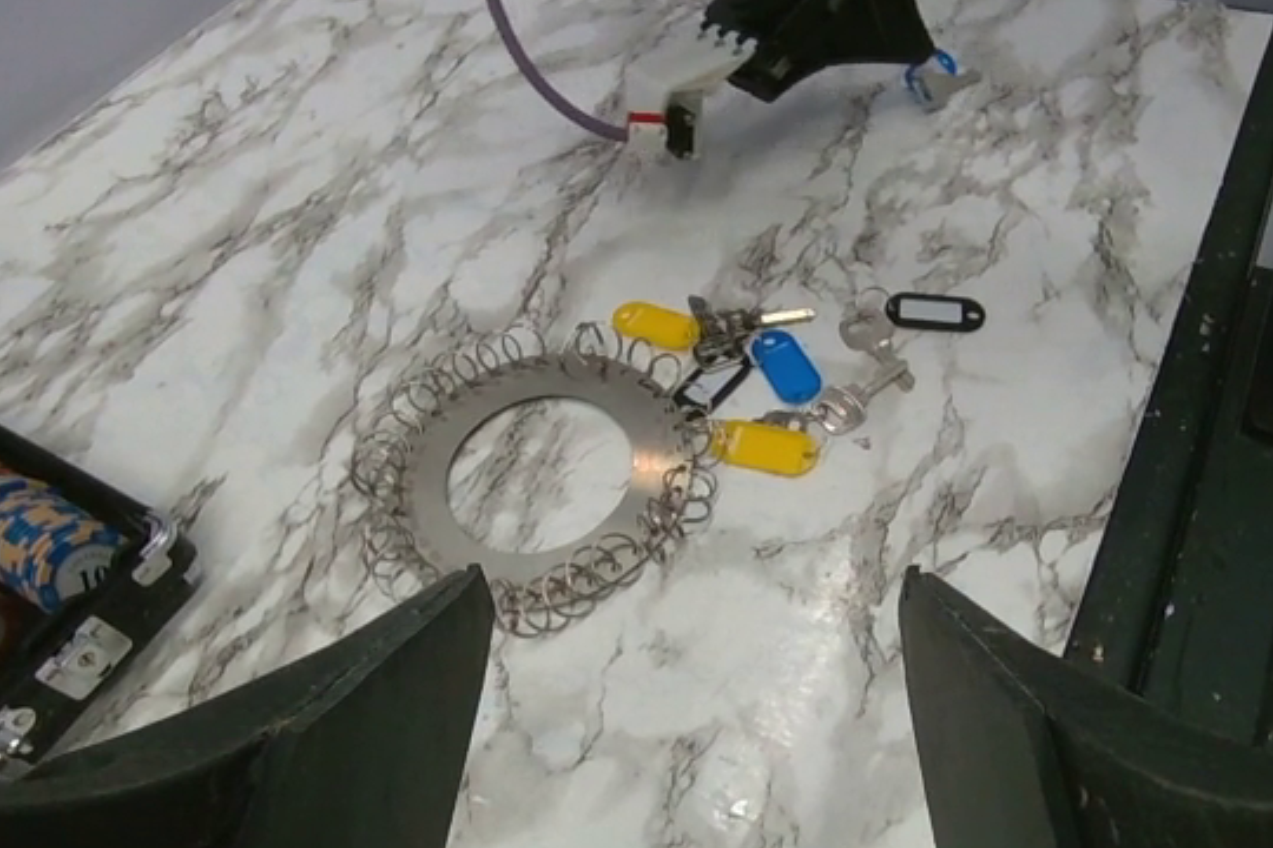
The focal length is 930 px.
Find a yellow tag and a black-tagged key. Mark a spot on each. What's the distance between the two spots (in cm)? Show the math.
Yellow tag: at (760, 446), depth ≈ 41.5 cm
Black-tagged key: at (927, 314), depth ≈ 45.2 cm
Gap across the image ≈ 10.6 cm
Depth gap = 45.2 - 41.5 = 3.7 cm
Distance = √(gap across the image² + depth gap²) = √(10.6² + 3.7²) = 11.2 cm
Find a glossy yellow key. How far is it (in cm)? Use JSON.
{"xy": [670, 328], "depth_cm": 45.9}
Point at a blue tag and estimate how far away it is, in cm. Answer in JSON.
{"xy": [781, 356], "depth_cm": 44.3}
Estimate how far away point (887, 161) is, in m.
0.53
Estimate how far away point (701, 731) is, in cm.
34.7
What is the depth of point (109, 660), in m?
0.36
